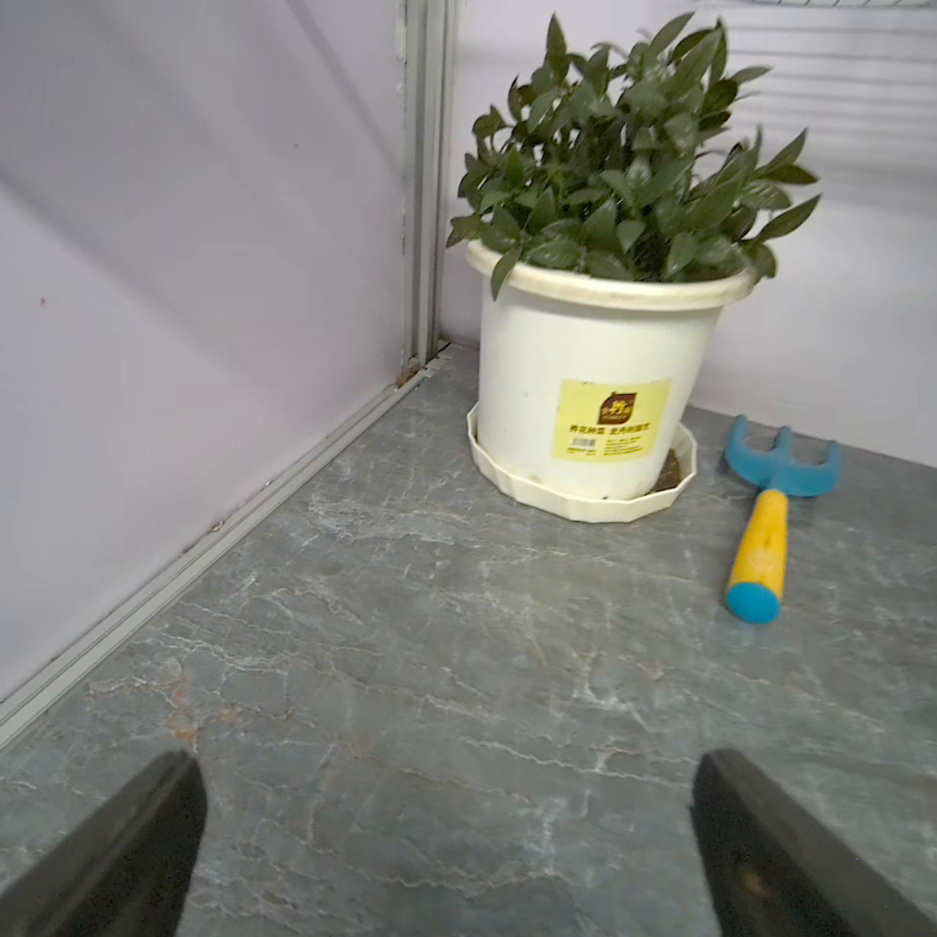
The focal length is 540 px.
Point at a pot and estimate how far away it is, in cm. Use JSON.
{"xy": [586, 356], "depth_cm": 29.5}
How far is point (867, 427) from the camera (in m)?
0.46
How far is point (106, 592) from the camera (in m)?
0.31
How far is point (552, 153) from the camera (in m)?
0.30
